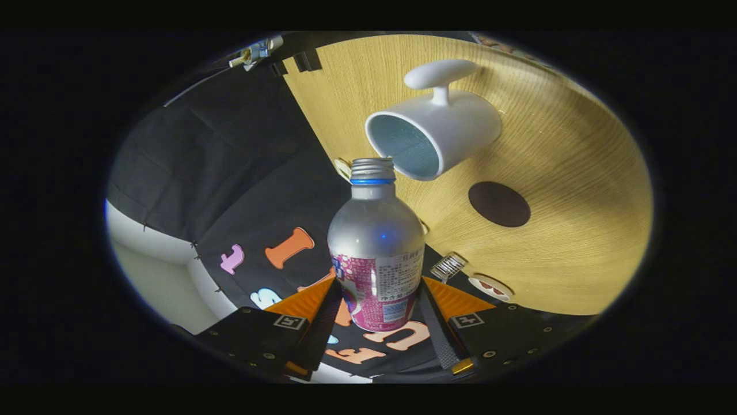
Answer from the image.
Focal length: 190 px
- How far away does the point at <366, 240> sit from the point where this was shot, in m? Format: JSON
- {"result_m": 0.097}
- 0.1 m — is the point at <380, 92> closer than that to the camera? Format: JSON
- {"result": false}
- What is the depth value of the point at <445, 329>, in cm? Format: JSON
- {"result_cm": 6.8}
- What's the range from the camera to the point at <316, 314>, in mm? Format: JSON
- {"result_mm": 87}
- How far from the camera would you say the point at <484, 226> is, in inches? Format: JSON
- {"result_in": 8.8}
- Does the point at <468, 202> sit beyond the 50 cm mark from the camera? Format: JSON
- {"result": false}
